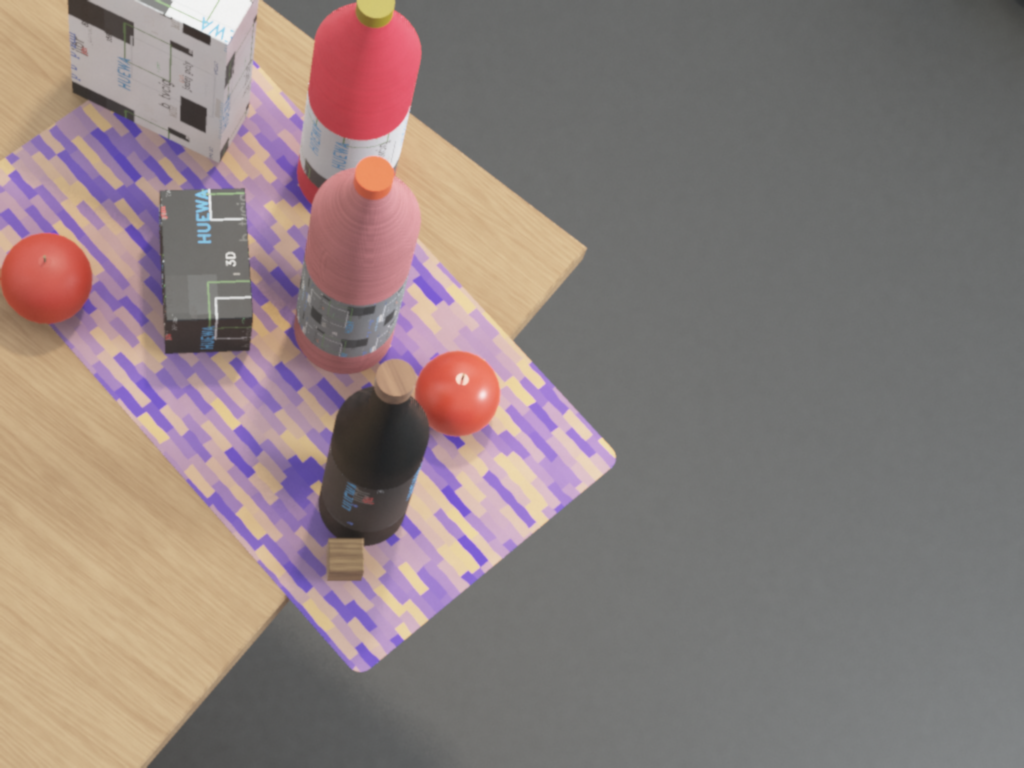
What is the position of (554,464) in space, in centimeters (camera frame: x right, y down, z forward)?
(3.7, 7.1, 216.0)

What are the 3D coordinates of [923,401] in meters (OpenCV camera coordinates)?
(0.528, 0.022, 3.158)

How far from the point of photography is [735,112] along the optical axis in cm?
327.3

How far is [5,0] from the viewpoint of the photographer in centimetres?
225.0

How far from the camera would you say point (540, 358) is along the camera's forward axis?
10.188 feet

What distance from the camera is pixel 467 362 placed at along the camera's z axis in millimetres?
2112

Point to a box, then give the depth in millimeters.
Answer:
(205, 270), 2098 millimeters

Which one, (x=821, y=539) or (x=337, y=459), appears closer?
(x=337, y=459)

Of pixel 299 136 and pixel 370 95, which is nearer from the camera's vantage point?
pixel 370 95

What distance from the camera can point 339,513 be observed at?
6.730 feet

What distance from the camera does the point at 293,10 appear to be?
3236mm

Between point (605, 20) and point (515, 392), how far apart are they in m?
1.227

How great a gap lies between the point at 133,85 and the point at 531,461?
0.480 meters

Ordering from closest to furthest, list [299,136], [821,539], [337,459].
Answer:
[337,459] < [299,136] < [821,539]

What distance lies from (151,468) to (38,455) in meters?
0.096

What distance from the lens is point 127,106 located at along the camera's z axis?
2199 mm

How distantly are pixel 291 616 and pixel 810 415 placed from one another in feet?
2.331

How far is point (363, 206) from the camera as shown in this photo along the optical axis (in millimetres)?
1910
